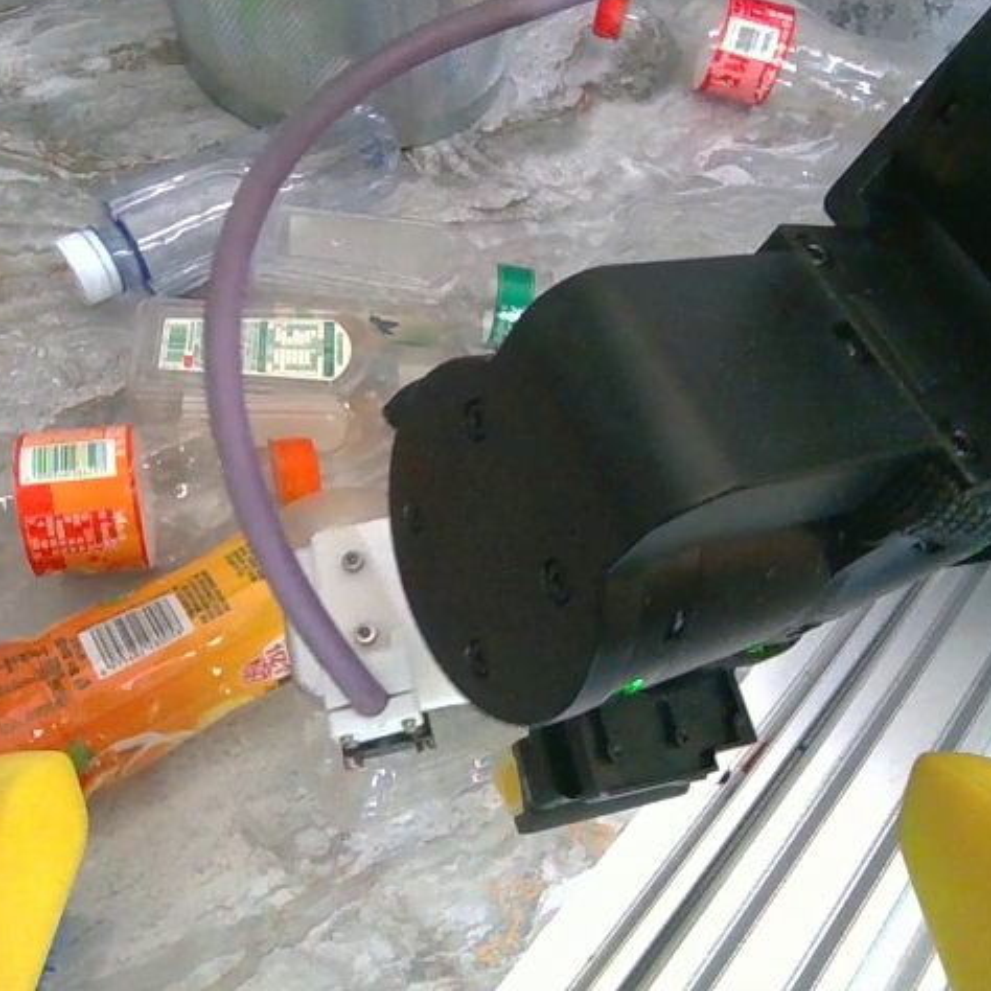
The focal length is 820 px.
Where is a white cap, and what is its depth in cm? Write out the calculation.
Pixel: (88, 260)
Endpoints: (73, 233), (108, 297)
Size in pixels = √((108 - 73)² + (297 - 233)²) = 73 px
Actual size ≈ 3.1 cm
Depth = focal length × actual size / size in pixels = 820 × 3.1 / 73 = 34.8 cm
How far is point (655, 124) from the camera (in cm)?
55.1
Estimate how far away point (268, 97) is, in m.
0.466
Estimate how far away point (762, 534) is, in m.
0.115
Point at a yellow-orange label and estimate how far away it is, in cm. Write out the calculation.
Pixel: (80, 509)
Endpoints: (73, 431), (87, 570)
Size in pixels = √((87 - 73)² + (570 - 431)²) = 140 px
Actual size ≈ 5.3 cm
Depth = focal length × actual size / size in pixels = 820 × 5.3 / 140 = 31.0 cm
